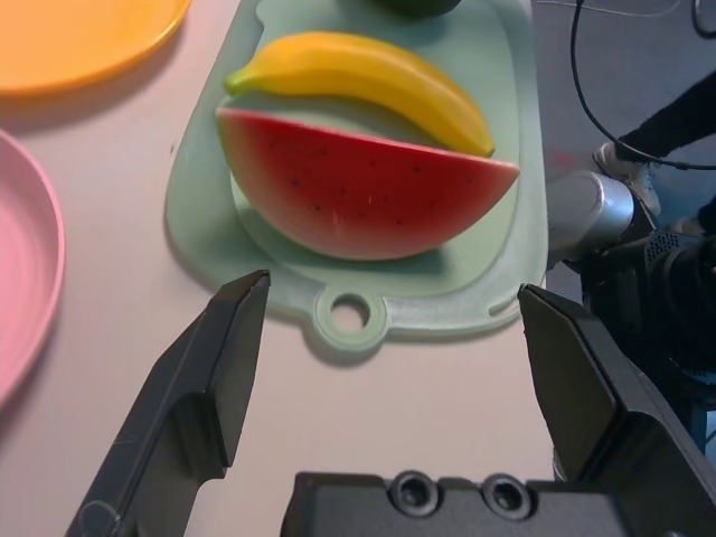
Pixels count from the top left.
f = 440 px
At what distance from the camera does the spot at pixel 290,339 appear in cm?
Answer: 21
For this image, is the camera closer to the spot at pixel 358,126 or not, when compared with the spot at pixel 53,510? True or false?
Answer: False
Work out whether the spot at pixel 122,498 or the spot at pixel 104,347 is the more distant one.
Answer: spot at pixel 104,347
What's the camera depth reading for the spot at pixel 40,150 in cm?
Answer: 24
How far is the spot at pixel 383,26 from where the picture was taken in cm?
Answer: 32
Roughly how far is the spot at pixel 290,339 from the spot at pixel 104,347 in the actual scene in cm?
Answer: 8
